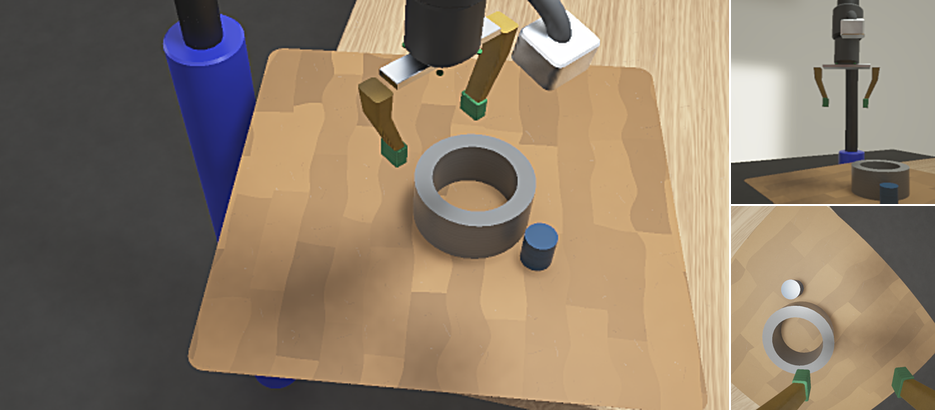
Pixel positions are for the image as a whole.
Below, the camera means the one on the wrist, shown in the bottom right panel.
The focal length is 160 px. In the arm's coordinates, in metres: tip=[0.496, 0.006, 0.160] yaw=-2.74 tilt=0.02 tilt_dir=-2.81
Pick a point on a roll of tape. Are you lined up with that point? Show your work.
Roll of tape: pixel (788, 354)
Where the gripper would land: (840, 325)
Offset right in the image: about -0.087 m
Offset up in the image: about -0.043 m
Image right, in the arm's axes = (cos(yaw), sin(yaw)) = (cos(-2.74), sin(-2.74)) = (-0.920, -0.391)
Image up, in the arm's axes = (-sin(yaw), cos(yaw)) = (0.391, -0.920)
Move = offset right * image right + offset up * image up = -0.087 * (-0.920, -0.391) + (-0.043) * (0.391, -0.920) = (0.063, 0.074) m
Target = tip + move = (0.496, 0.006) + (0.063, 0.074) = (0.559, 0.080) m
Distance to move = sqrt(0.063^2 + 0.074^2) = 0.097 m
Lined up (within 0.02 m)? 0.097 >= 0.02, so no
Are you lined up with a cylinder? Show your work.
Cylinder: pixel (792, 289)
Where the gripper would land: (840, 325)
Offset right in the image: about -0.073 m
Offset up in the image: about 0.064 m
Image right, in the arm's axes = (cos(yaw), sin(yaw)) = (cos(-2.74), sin(-2.74)) = (-0.920, -0.391)
Image up, in the arm's axes = (-sin(yaw), cos(yaw)) = (0.391, -0.920)
Move = offset right * image right + offset up * image up = -0.073 * (-0.920, -0.391) + 0.064 * (0.391, -0.920) = (0.092, -0.030) m
Target = tip + move = (0.496, 0.006) + (0.092, -0.030) = (0.588, -0.024) m
Distance to move = sqrt(0.092^2 + (-0.030)^2) = 0.097 m
Lined up (within 0.02 m)? 0.097 >= 0.02, so no
